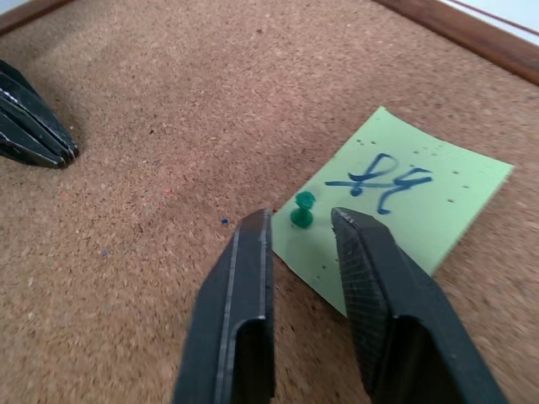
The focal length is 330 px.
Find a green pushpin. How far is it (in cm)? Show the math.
Position in the image: (300, 216)
Opposite edges: (300, 227), (305, 191)
Apparent size = √((305 − 300)² + (227 − 191)²) = 36 px
Actual size ≈ 1.3 cm
Depth = focal length × actual size / apparent size = 330 × 1.3 / 36 = 11.9 cm
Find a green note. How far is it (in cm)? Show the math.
Position in the image: (422, 184)
Opposite edges: (334, 155), (443, 257)
Apparent size = √((443 − 334)² + (257 − 155)²) = 149 px
Actual size ≈ 5.1 cm
Depth = focal length × actual size / apparent size = 330 × 5.1 / 149 = 11.3 cm
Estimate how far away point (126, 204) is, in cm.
12.8
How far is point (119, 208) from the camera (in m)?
0.13
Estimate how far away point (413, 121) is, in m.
0.13
